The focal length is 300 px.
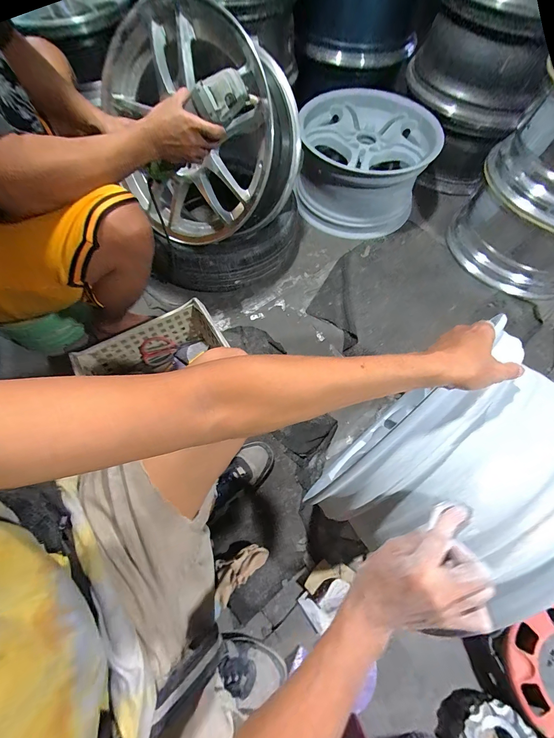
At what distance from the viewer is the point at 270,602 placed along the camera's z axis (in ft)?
2.022

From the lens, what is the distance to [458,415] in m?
0.341

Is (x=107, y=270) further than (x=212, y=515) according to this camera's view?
No

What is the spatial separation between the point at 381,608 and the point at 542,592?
156mm

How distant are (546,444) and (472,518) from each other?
117mm

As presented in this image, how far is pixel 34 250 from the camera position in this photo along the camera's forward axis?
486 millimetres

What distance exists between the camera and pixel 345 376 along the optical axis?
0.931ft

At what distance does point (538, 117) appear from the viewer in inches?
30.06

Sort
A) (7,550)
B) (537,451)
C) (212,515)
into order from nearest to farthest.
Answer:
(7,550)
(537,451)
(212,515)

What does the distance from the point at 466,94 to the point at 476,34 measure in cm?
14.3

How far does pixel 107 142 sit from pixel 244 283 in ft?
1.594

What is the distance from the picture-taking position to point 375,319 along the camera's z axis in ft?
3.002

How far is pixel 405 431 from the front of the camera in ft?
1.137

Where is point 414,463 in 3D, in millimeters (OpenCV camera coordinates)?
(161, 111, 350)

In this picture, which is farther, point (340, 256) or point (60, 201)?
point (340, 256)

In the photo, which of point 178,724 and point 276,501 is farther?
point 276,501

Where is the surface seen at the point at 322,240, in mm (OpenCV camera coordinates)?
(167, -471, 1091)

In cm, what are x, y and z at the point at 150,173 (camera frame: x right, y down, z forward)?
(-26.7, -41.3, 63.3)

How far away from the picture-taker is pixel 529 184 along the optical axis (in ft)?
2.795

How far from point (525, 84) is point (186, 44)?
105.7cm

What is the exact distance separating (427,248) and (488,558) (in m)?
0.999

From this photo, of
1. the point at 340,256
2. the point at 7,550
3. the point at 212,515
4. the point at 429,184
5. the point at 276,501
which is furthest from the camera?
the point at 429,184

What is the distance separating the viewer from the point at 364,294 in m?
0.945
